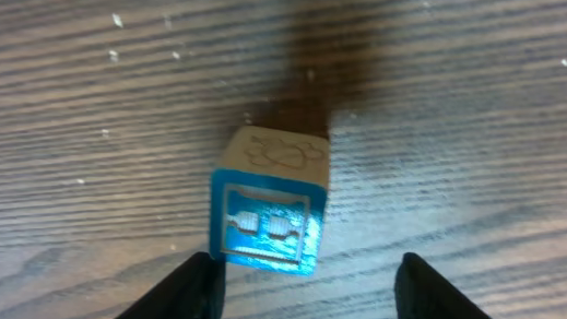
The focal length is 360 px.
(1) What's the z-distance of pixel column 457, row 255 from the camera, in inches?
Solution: 5.0
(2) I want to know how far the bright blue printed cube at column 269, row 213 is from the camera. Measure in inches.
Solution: 3.5
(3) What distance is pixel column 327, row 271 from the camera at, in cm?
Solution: 13.7
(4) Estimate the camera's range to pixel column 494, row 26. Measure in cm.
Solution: 9.3
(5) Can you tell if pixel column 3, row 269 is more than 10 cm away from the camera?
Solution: yes
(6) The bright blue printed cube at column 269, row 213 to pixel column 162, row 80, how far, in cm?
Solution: 5.7
